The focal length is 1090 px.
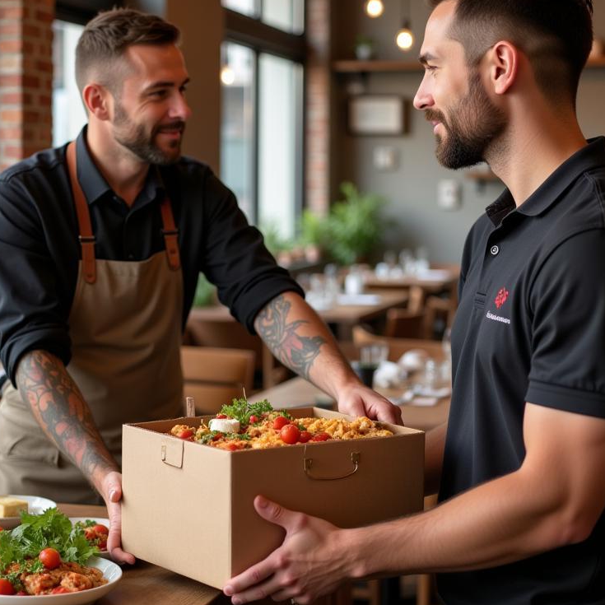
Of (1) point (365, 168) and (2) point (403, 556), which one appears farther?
(1) point (365, 168)

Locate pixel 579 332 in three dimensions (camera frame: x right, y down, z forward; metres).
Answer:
(0.36, 0.04, 1.41)

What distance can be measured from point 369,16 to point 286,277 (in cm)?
801

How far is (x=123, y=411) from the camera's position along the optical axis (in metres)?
2.51

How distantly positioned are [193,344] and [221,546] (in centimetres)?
448

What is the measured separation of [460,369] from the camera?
1.72m

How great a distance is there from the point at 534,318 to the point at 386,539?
37cm

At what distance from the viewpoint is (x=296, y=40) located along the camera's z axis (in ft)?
31.7

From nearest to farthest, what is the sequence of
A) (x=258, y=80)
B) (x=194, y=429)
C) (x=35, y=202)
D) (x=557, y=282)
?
(x=557, y=282)
(x=194, y=429)
(x=35, y=202)
(x=258, y=80)

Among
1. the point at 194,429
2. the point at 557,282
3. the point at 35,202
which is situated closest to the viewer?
the point at 557,282

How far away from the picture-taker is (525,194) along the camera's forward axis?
1.64 metres

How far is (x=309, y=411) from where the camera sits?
1.91 meters

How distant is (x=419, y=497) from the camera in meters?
1.72

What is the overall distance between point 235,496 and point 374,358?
282cm

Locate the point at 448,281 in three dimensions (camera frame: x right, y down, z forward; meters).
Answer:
(1.13, -0.17, 8.52)

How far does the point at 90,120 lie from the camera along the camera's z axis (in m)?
2.60

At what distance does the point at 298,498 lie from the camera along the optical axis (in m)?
1.57

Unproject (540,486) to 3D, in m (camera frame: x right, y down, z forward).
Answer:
(0.31, 0.24, 1.42)

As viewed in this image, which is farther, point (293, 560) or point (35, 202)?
point (35, 202)

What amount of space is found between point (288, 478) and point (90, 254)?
1.07 metres

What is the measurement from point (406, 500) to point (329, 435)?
16 cm

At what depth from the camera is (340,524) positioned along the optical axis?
162 centimetres

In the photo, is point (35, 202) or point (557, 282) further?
point (35, 202)
